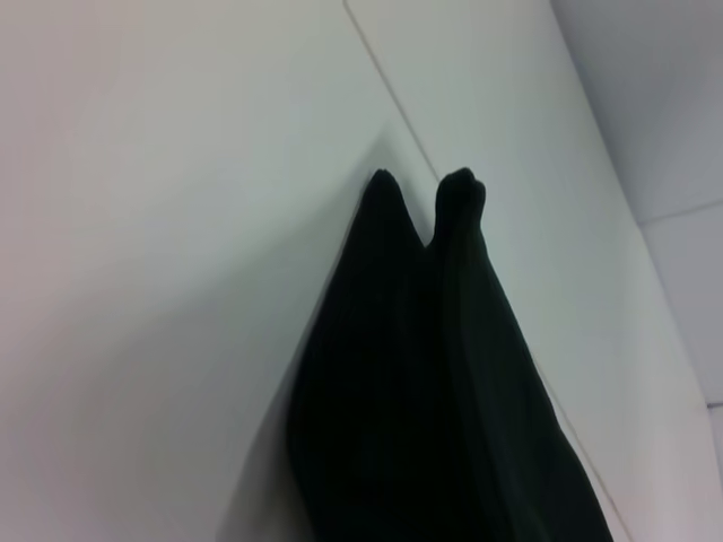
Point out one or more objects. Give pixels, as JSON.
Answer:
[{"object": "cloth", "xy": [428, 385]}]

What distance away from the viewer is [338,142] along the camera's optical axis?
0.269 meters

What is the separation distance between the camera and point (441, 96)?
1.277 feet

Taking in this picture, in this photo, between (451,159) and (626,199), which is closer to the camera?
(451,159)

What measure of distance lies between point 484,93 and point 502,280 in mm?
145

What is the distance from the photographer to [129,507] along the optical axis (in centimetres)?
14.7

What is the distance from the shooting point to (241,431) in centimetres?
18.1

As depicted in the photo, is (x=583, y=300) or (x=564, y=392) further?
(x=583, y=300)

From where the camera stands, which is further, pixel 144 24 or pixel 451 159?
pixel 451 159

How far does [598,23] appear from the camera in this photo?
0.827 metres

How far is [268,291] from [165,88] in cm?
6.4

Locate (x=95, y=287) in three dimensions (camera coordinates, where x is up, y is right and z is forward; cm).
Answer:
(-0.3, -5.7, 15.3)

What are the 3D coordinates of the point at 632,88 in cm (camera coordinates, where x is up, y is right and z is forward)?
(23.2, 34.5, 86.2)

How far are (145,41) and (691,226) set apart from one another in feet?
3.040

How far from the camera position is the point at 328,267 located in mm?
239

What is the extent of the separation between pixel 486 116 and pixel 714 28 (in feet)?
1.668

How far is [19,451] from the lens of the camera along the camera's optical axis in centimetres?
12.9

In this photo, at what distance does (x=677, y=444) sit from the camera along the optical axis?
0.781m
